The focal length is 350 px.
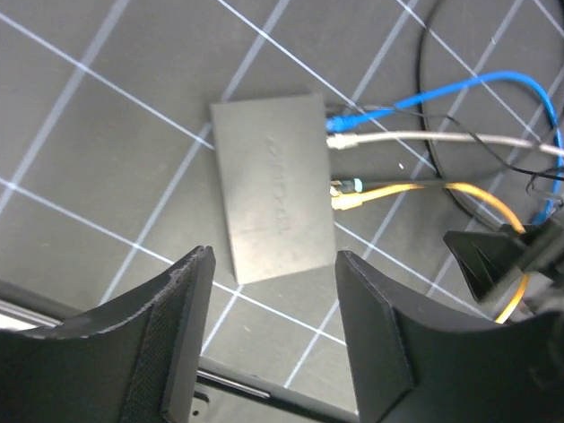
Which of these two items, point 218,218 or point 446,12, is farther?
point 446,12

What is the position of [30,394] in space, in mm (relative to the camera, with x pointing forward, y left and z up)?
(46, 33, -24)

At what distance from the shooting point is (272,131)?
11.80 inches

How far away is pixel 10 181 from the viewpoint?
27.2 centimetres

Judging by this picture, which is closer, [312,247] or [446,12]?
[312,247]

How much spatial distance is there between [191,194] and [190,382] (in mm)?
219

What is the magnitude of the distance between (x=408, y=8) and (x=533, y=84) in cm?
18.2

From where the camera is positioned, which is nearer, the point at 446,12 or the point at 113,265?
the point at 113,265

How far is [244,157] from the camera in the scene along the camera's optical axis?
29.7 cm

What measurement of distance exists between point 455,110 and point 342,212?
0.167 meters

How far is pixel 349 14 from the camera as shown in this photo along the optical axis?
1.072ft

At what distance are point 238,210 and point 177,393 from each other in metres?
0.212

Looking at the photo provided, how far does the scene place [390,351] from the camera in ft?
0.262

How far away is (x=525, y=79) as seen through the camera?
396 mm

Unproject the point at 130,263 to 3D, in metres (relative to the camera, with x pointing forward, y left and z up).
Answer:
(0.310, 0.134, -0.046)

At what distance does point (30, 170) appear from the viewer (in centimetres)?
27.5

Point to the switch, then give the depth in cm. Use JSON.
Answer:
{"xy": [273, 197], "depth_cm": 31.0}

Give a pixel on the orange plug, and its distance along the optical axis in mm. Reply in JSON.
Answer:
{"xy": [345, 202], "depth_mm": 340}

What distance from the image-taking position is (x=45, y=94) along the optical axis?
10.57 inches
